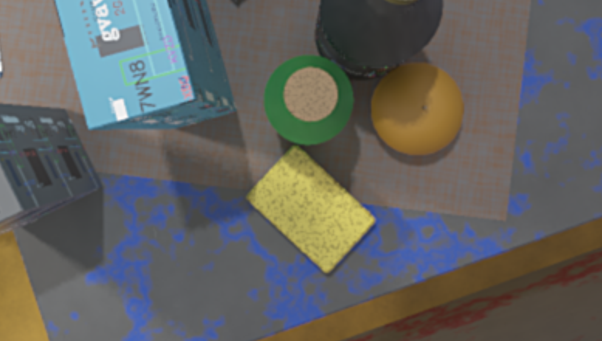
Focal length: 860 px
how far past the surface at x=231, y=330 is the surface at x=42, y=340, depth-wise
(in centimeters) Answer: 71.6
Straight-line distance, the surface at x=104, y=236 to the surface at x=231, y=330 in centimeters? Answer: 12.9
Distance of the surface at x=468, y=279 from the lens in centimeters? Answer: 143.7
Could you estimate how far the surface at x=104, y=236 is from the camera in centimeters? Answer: 71.8
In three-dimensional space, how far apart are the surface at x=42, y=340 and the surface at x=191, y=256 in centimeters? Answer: 81.3
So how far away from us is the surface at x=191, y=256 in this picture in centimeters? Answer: 71.9
